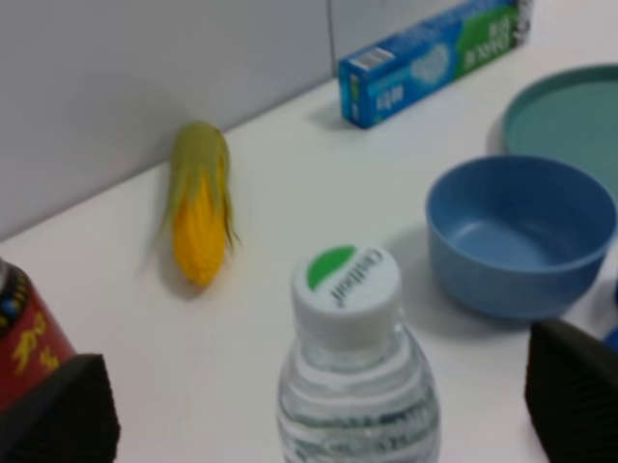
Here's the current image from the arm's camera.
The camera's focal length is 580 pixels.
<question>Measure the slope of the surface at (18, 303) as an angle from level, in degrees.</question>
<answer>70</answer>
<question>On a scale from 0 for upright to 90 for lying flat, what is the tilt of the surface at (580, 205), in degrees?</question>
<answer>14</answer>
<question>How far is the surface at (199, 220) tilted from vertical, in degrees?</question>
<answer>68</answer>
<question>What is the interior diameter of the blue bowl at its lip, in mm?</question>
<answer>102</answer>
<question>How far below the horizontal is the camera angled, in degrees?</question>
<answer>41</answer>
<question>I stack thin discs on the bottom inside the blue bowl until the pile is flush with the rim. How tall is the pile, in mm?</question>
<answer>47</answer>
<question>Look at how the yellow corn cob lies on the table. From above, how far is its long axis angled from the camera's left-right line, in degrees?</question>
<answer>86</answer>
